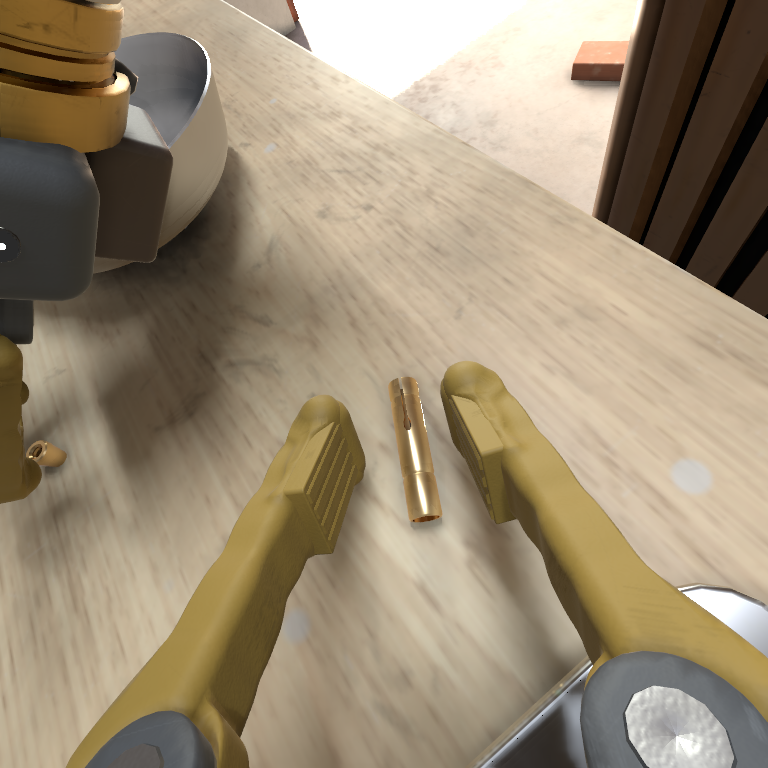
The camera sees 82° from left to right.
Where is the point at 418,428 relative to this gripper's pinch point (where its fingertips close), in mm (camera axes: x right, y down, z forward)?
(7, 4, 16)

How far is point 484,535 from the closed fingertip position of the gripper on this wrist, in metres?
0.046

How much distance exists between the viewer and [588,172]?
1.226 m

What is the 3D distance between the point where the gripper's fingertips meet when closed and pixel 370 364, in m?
0.049

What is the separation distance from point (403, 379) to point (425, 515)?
0.160 ft

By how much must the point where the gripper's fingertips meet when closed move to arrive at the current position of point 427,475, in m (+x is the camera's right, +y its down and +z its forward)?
(0.009, 0.018, 0.008)

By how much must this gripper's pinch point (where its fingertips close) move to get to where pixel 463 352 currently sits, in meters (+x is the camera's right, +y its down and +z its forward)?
(0.026, -0.024, 0.035)

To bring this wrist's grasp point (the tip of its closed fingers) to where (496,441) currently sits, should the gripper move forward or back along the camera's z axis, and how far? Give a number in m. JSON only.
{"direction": "back", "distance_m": 0.039}

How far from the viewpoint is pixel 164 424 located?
190 mm

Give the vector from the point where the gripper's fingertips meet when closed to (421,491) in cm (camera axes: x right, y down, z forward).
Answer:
(0.7, 2.3, 0.5)

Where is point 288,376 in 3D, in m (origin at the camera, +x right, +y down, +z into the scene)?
(-0.041, -0.003, 0.186)

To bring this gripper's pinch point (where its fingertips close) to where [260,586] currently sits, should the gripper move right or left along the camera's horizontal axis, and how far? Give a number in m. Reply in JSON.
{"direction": "left", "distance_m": 0.030}

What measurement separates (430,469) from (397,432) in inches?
0.69

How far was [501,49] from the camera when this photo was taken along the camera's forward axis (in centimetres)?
156.5

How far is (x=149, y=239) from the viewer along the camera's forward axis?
0.430ft

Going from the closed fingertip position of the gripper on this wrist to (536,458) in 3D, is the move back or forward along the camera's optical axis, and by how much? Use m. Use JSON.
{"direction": "back", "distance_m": 0.046}

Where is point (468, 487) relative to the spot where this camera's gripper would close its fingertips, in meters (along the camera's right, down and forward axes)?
(0.023, 0.023, 0.013)

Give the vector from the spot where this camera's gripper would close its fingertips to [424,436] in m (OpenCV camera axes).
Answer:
(0.009, 0.007, 0.016)

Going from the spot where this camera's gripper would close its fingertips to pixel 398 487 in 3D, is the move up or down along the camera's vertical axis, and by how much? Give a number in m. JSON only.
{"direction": "down", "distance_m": 0.025}
